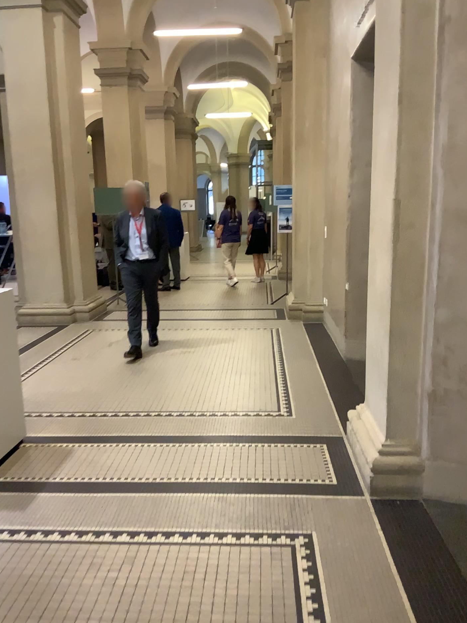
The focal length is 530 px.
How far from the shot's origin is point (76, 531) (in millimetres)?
2437

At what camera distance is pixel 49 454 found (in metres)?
3.20

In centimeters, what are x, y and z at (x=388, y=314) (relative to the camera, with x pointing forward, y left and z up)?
(263, -77, -1)

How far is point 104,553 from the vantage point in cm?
229

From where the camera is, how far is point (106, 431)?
3549mm

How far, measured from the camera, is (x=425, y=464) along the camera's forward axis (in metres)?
2.71

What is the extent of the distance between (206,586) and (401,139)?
2.09 m

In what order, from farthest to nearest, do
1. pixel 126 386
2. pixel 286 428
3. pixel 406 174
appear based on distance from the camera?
1. pixel 126 386
2. pixel 286 428
3. pixel 406 174

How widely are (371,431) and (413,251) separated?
3.42 ft

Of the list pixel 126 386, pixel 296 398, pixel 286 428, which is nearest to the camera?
pixel 286 428

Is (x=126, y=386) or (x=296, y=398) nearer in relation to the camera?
(x=296, y=398)

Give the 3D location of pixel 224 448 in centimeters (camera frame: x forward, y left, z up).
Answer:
(327, 6, -84)

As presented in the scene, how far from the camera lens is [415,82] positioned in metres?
2.42

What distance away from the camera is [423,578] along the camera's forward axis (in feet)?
6.90

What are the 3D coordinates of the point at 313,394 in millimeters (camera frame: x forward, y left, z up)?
(4172, -628, -646)

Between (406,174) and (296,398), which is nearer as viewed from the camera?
(406,174)

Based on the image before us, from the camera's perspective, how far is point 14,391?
10.6 feet

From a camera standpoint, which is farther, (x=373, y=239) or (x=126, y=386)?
(x=126, y=386)

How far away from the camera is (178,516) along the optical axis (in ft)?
8.43

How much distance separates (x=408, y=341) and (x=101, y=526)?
5.61ft

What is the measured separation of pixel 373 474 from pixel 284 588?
89cm

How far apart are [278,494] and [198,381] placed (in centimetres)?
193

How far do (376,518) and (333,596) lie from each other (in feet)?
1.87
